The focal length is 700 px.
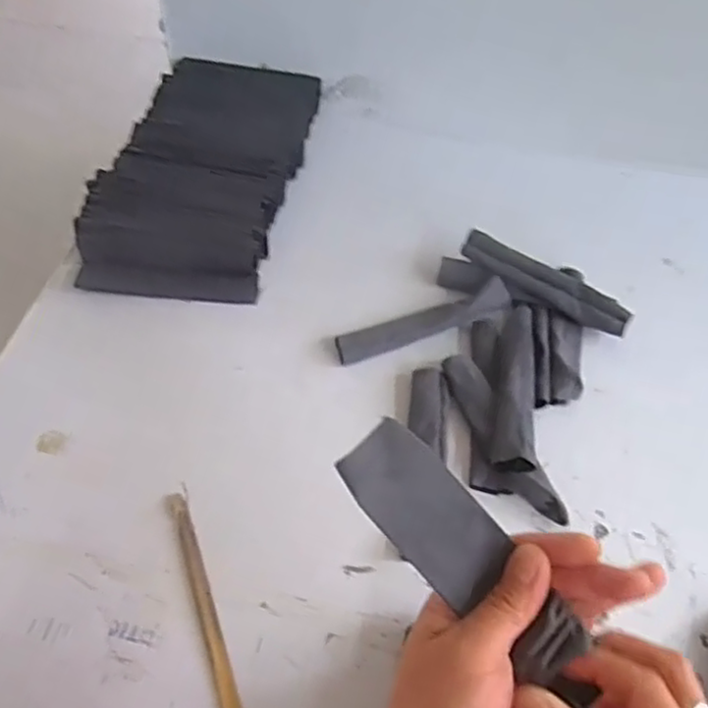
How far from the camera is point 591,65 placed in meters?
0.91

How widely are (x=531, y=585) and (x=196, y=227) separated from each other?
21.80 inches

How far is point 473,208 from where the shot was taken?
90.2cm

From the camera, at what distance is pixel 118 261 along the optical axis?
73.9 centimetres

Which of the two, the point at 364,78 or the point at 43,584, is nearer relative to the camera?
the point at 43,584

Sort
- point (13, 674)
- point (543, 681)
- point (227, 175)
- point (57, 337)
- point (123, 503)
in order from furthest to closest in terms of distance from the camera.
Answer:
point (227, 175) → point (57, 337) → point (123, 503) → point (13, 674) → point (543, 681)

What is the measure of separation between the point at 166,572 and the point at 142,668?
0.07 metres

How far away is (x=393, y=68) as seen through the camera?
0.94m

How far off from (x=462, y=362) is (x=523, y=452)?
0.394ft

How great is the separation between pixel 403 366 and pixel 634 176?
0.45 metres

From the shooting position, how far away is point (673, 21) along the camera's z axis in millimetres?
864

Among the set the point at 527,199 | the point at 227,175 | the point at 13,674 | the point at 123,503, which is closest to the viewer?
the point at 13,674

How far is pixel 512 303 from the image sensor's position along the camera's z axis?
742 mm

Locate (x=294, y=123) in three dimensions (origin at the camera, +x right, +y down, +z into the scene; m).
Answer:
(-0.077, -0.297, 0.905)

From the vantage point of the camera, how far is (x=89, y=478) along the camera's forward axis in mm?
603

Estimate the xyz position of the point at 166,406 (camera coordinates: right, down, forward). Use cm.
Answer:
(-17.9, 5.0, 66.7)

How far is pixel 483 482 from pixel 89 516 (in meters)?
0.34

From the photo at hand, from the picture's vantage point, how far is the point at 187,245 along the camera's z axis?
0.75 m

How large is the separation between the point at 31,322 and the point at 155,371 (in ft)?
0.43

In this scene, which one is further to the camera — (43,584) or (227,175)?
(227,175)

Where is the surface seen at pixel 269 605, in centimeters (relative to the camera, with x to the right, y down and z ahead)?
(-6.6, 19.7, 54.7)

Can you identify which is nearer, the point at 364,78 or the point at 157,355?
the point at 157,355

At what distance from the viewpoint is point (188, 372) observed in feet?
2.30
